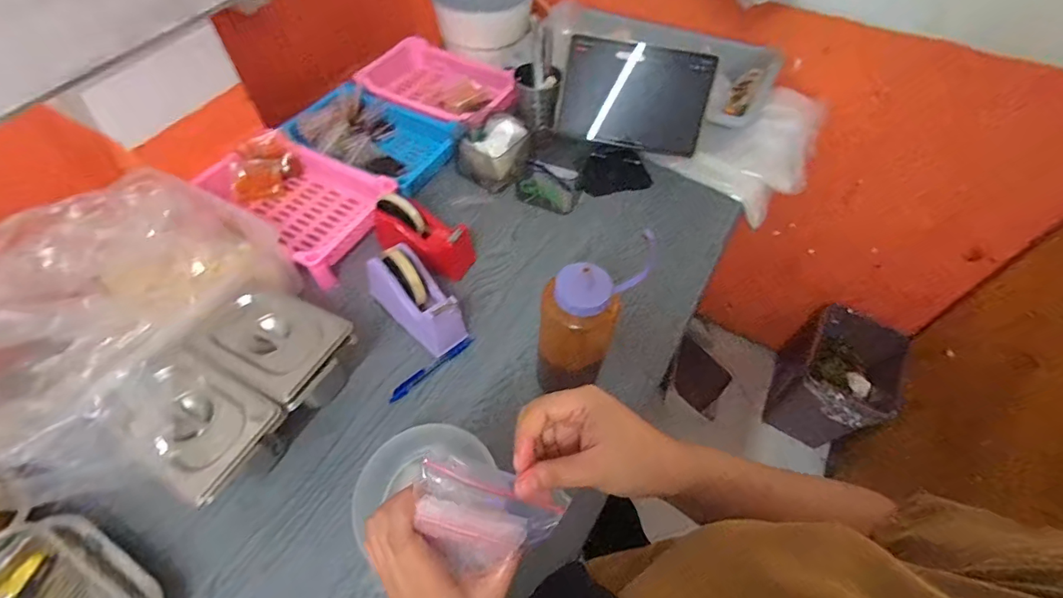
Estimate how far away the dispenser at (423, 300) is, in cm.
64.6
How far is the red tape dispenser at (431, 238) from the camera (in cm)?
71.7
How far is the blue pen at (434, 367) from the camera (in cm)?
64.4
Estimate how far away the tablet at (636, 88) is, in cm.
80.4
